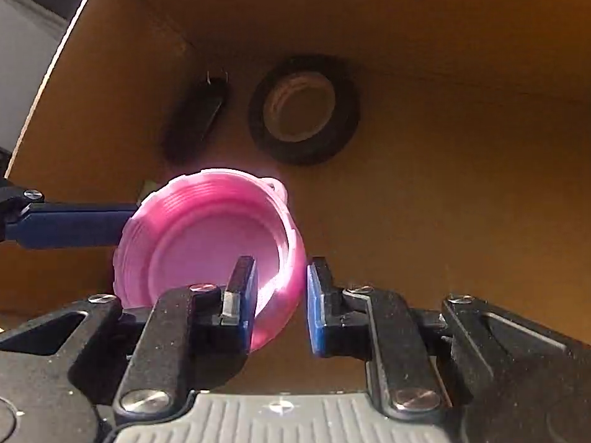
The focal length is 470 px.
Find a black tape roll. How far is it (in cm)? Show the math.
Location: (304, 113)
Endpoints: (248, 110), (359, 110)
Size in pixels = 359 - 248 = 111 px
Real size: about 6.5 cm
Distance = focal length * real size / size in pixels = 470 * 6.5 / 111 = 27.5 cm
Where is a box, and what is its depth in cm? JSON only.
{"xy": [552, 152], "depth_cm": 19.9}
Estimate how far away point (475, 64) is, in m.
0.213
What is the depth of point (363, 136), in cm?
24.7
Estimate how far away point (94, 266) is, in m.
0.273
